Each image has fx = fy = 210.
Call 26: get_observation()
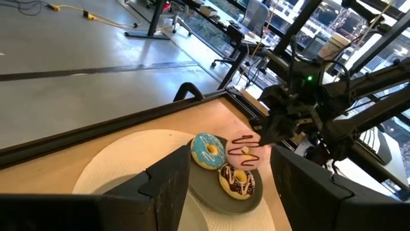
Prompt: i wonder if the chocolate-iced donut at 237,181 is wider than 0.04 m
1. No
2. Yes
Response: 2

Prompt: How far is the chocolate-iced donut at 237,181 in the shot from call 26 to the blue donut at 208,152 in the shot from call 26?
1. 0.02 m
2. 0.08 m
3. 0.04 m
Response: 2

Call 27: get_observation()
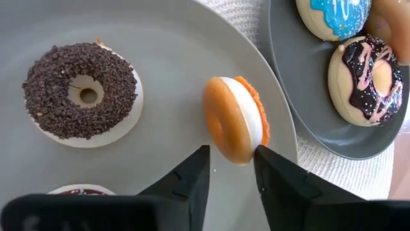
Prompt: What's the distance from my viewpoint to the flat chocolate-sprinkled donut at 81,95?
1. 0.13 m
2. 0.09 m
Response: 2

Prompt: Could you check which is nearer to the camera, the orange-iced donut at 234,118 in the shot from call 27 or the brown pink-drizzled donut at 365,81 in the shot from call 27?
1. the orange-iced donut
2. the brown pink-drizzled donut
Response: 1

